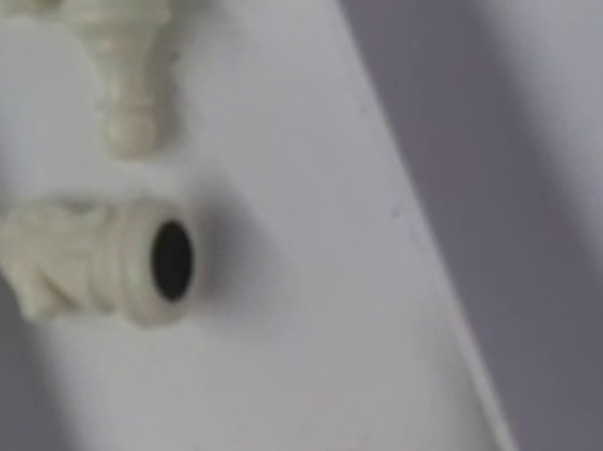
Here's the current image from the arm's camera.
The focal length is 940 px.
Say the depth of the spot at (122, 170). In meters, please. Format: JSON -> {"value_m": 0.138}
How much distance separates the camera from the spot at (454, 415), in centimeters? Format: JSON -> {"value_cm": 12.9}
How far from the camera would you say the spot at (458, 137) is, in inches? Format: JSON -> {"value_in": 5.2}
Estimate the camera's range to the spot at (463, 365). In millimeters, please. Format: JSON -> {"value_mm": 129}
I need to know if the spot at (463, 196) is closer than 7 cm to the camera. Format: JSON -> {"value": false}
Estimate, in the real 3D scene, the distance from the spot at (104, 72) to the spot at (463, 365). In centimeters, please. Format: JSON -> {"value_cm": 6.6}
